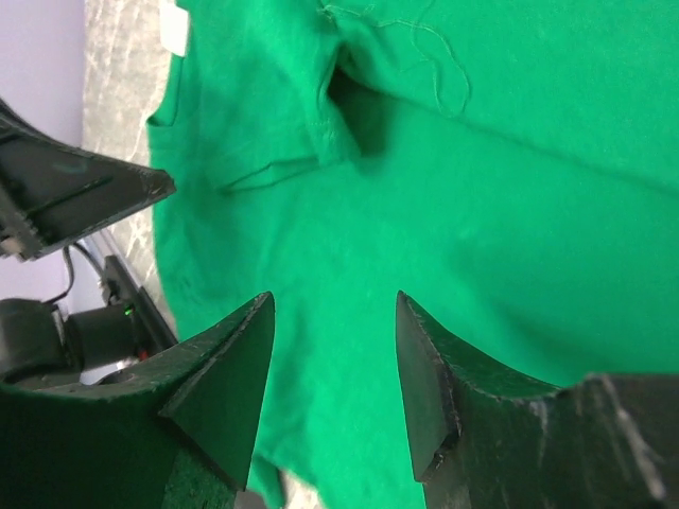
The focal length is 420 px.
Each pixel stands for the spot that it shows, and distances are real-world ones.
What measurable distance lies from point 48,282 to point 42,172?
0.57m

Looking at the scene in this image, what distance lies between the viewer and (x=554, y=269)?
0.15 meters

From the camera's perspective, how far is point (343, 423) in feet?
0.81

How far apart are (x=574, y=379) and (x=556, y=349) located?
0.01m

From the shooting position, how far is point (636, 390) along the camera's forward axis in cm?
3.3

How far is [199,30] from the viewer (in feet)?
0.96

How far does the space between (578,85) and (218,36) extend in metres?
0.23

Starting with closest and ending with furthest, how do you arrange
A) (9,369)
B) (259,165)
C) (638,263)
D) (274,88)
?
(638,263)
(274,88)
(259,165)
(9,369)

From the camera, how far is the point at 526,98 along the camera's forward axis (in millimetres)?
147

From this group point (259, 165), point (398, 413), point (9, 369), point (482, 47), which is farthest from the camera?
point (9, 369)

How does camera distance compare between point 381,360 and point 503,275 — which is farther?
point 381,360

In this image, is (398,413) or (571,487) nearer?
(571,487)

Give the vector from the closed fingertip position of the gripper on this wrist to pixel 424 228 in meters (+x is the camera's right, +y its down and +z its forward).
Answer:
(0.040, -0.029, 0.039)

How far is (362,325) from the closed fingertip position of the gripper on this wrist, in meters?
0.08

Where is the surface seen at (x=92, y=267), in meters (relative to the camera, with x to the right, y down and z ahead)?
(-0.342, 0.021, 0.554)

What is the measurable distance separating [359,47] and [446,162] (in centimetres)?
6.7

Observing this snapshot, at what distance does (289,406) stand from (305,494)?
0.07 metres

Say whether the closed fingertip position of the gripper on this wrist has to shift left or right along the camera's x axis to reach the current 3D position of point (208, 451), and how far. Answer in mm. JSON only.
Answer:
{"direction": "left", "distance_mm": 22}

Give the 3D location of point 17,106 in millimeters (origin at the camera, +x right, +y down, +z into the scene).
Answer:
(-412, -182, 514)

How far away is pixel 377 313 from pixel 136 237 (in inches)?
13.50

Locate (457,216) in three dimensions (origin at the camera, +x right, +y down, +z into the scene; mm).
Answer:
(46, -15, 176)

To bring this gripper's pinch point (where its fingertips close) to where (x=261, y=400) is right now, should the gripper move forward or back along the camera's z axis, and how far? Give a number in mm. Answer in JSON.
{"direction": "back", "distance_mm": 21}

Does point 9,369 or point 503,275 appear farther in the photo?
point 9,369

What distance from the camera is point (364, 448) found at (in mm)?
239

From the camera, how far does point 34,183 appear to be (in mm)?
223

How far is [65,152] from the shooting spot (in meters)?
0.23

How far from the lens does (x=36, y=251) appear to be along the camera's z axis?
8.71 inches
